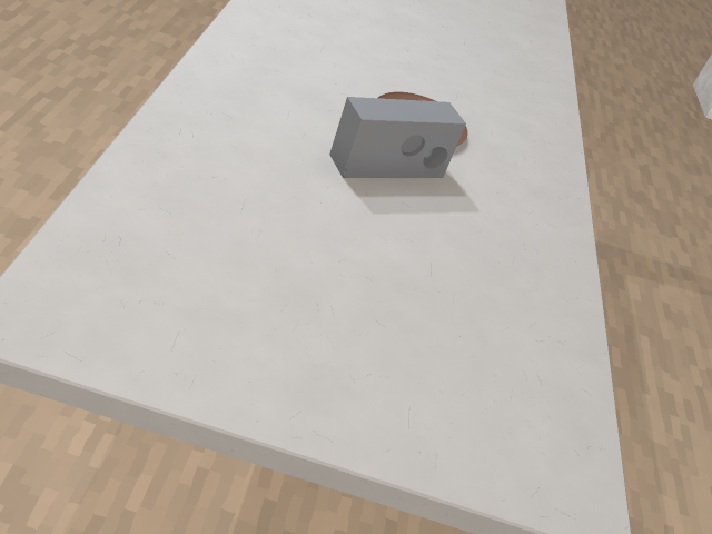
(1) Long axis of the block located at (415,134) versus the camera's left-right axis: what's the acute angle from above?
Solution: 21°
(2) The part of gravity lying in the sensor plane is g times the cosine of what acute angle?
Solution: 39°
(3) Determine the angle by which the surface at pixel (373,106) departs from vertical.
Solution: 90°
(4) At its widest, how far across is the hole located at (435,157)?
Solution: 3.3 cm
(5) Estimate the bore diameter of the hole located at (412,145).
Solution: 3.1 cm
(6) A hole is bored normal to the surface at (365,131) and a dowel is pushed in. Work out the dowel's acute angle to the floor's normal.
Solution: 90°
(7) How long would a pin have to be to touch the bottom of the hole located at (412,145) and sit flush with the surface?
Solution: 0.7 cm
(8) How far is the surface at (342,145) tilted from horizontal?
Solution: 90°
